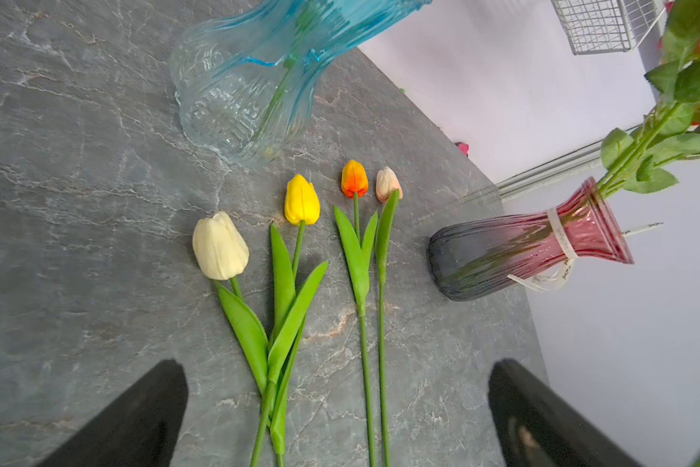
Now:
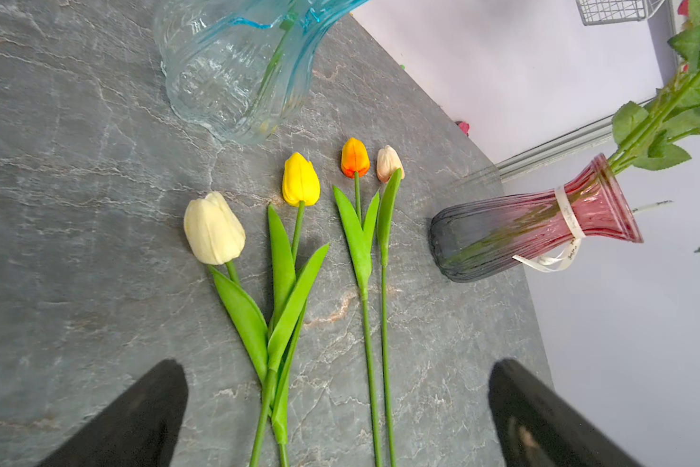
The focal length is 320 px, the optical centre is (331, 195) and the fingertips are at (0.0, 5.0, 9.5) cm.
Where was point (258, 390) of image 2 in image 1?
[258, 401]
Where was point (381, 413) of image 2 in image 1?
[377, 428]
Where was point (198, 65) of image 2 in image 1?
[210, 96]
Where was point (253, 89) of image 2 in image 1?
[259, 117]
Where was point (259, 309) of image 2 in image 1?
[260, 323]
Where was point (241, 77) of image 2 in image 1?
[249, 106]
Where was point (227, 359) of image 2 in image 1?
[230, 370]
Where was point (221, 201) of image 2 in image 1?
[227, 220]
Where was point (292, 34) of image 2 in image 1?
[294, 71]
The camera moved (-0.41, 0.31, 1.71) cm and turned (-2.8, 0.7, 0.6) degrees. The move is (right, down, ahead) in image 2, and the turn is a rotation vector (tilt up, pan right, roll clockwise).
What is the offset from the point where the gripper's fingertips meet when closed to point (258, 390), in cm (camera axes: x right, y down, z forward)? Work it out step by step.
Match in image 1: (258, 401)
Lens distortion: small
Without the rotation = (258, 401) rotated by (2.8, -0.7, -0.6) degrees = (258, 381)
Disparity in y = 381 - 390 = -9 px, too small to triangulate
Estimated depth ≈ 22.2 cm
Right of the camera ≈ -5.1 cm
Down from the camera ≈ 12.7 cm
Offset = (right, down, depth) - fingertips = (-5.1, 12.7, 22.2) - (0.0, 5.0, 9.5) = (-5.1, 7.7, 12.7) cm
Is that point where the fingertips would close? no
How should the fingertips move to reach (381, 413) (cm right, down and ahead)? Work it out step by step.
Match in image 1: (377, 428)
Lens distortion: small
Without the rotation = (377, 428) rotated by (2.8, -0.7, -0.6) degrees = (374, 404)
Disparity in y = 404 - 413 = -9 px, too small to triangulate
Estimated depth ≈ 29.3 cm
Right of the camera ≈ 4.5 cm
Down from the camera ≈ 18.7 cm
Offset = (right, down, depth) - fingertips = (4.5, 18.7, 29.3) - (0.0, 5.0, 9.5) = (4.5, 13.7, 19.8) cm
Is that point where the fingertips would close? no
